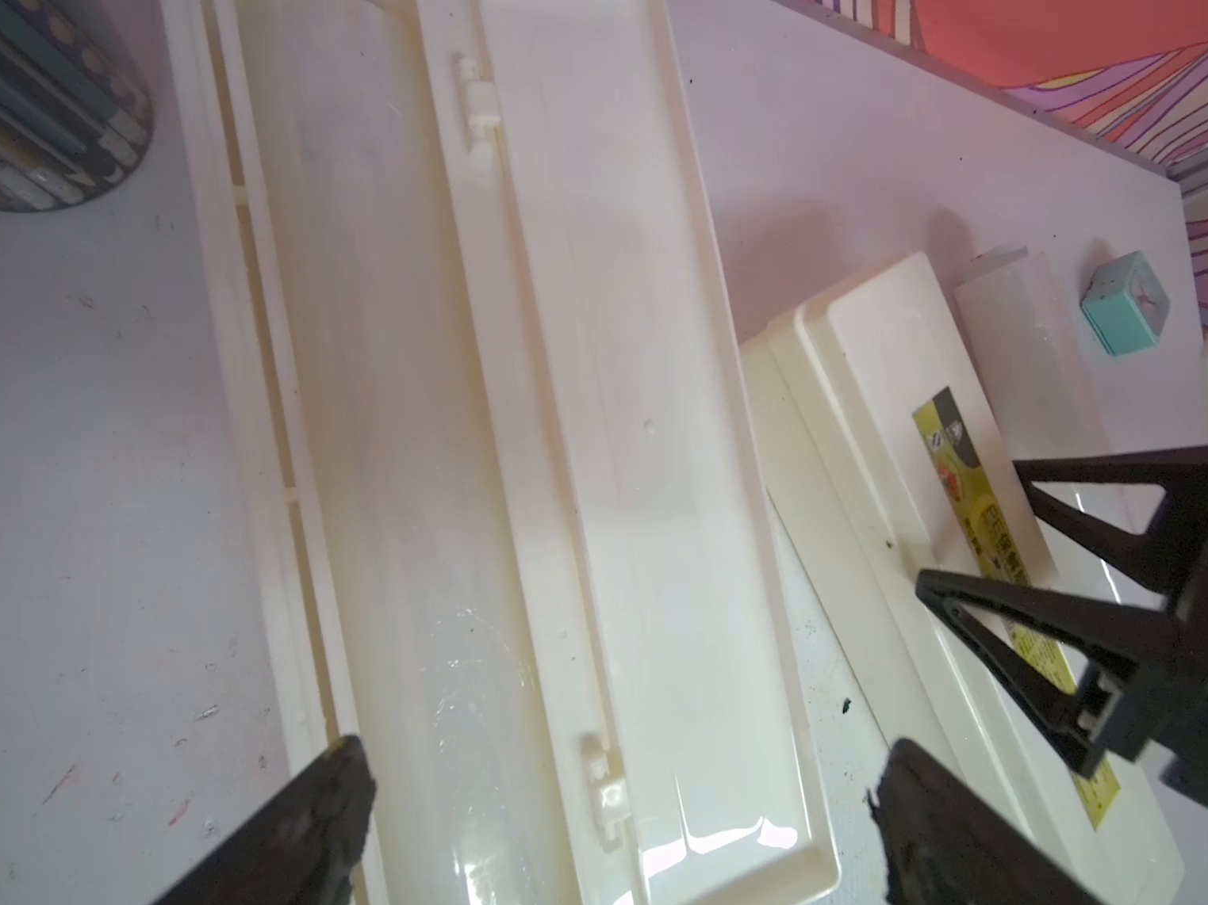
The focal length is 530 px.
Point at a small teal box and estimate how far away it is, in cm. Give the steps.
Pixel: (1124, 302)
Edges: (1092, 325), (1161, 285)
Size in pixels = √((1161 − 1092)² + (325 − 285)²) = 80 px
Real size ≈ 6.6 cm
Distance from the camera = focal length × real size ÷ size in pixels = 530 × 6.6 ÷ 80 = 43.7 cm
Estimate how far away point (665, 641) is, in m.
0.179
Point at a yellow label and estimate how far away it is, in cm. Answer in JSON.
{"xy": [939, 421], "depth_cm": 24.6}
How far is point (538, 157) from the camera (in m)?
0.177
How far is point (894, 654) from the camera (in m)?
0.277
